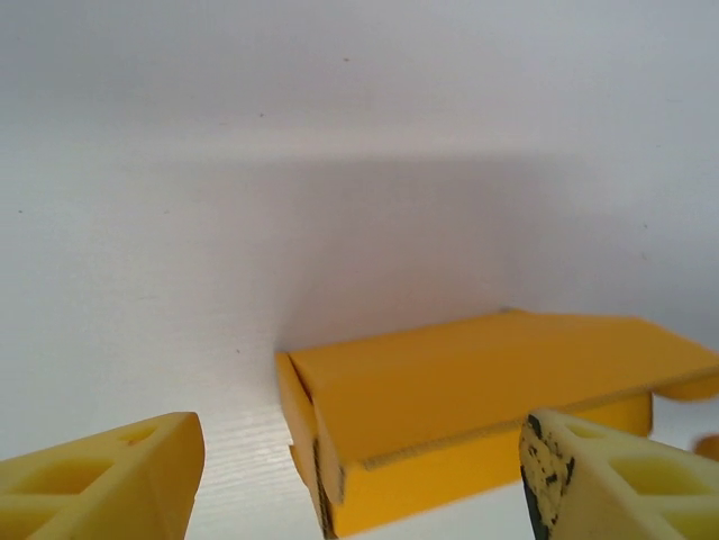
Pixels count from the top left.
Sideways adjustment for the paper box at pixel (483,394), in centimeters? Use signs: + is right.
+4.5

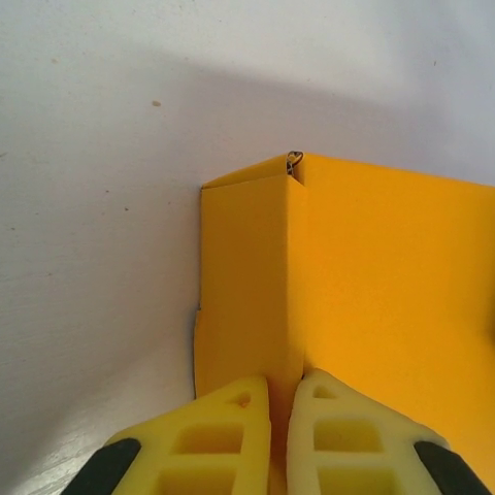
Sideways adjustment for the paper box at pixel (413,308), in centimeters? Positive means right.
+4.0

